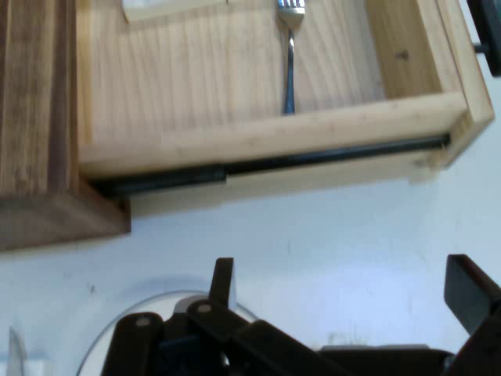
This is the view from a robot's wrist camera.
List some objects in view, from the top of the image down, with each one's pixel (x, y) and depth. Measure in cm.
- wooden drawer: [384, 88], 45.9 cm
- white plate: [163, 305], 39.7 cm
- knife: [16, 363], 41.6 cm

